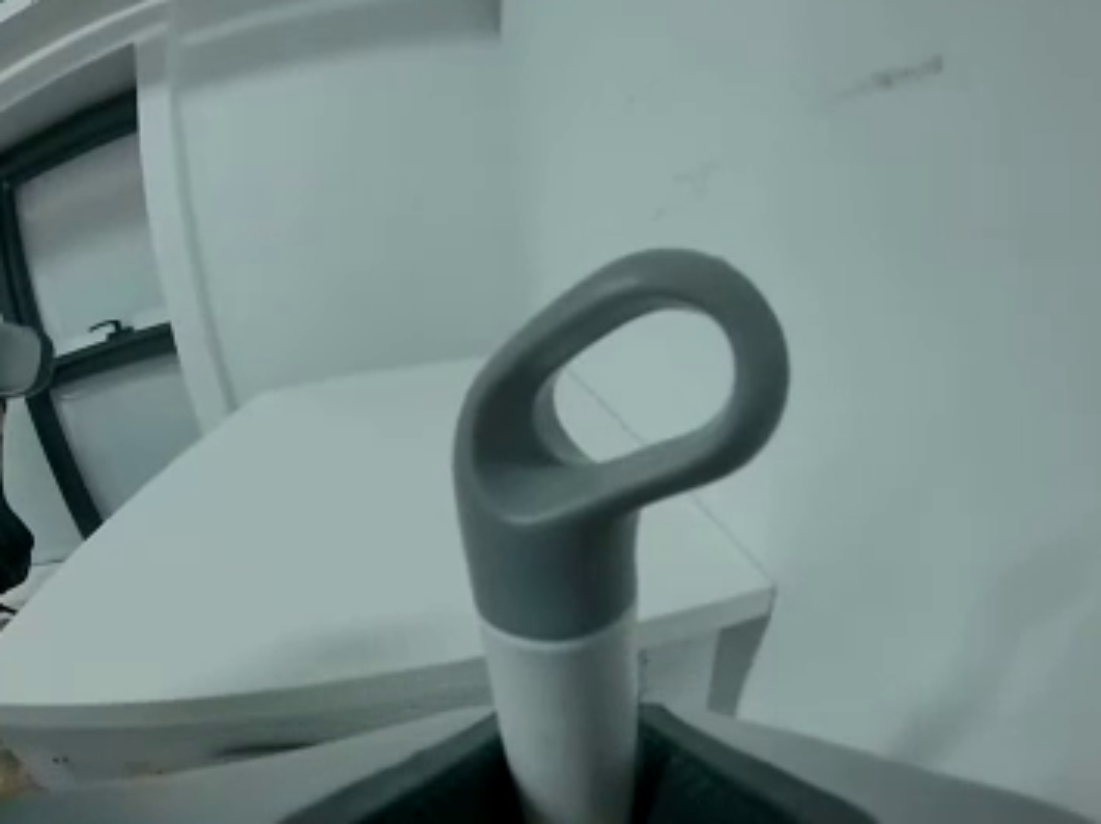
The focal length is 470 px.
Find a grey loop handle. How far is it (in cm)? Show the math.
Location: (548, 514)
Edges: (499, 352), (669, 493)
Apparent span = √((669 - 499)² + (493 - 352)²) = 221 px
True span ≈ 3.3 cm
Depth = focal length · true span / apparent span = 470 · 3.3 / 221 = 7.0 cm
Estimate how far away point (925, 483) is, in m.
0.157
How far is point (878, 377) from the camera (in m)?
0.172
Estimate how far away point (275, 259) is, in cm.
114.9
